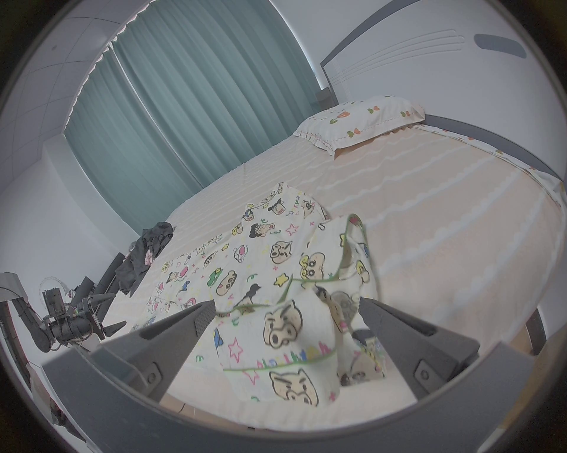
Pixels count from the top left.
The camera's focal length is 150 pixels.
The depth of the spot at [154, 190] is 1609 mm.
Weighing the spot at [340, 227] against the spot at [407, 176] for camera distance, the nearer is the spot at [340, 227].
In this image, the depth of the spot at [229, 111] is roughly 1229 mm.
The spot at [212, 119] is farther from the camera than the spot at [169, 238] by 507 mm.
